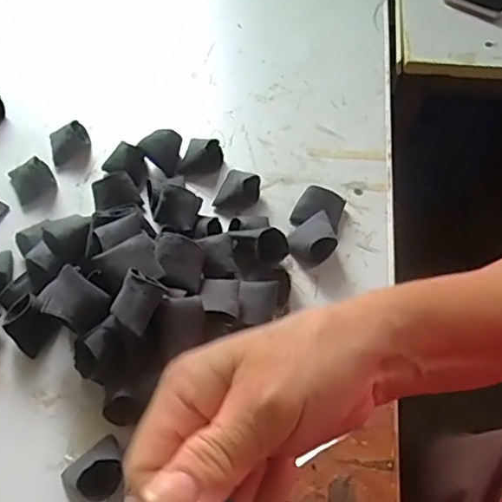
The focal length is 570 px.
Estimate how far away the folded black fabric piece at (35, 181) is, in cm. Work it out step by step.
Endpoints: (14, 191), (51, 170)
Actual size ≈ 4.0 cm
Size in the image = √((51 - 14)² + (191 - 170)²) = 43 px
Depth = focal length × actual size / size in the image = 570 × 4.0 / 43 = 53.0 cm
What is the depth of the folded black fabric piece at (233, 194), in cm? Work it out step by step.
Endpoints: (215, 196), (259, 196)
Actual size ≈ 4.0 cm
Size in the image = 259 - 215 = 44 px
Depth = focal length × actual size / size in the image = 570 × 4.0 / 44 = 51.8 cm
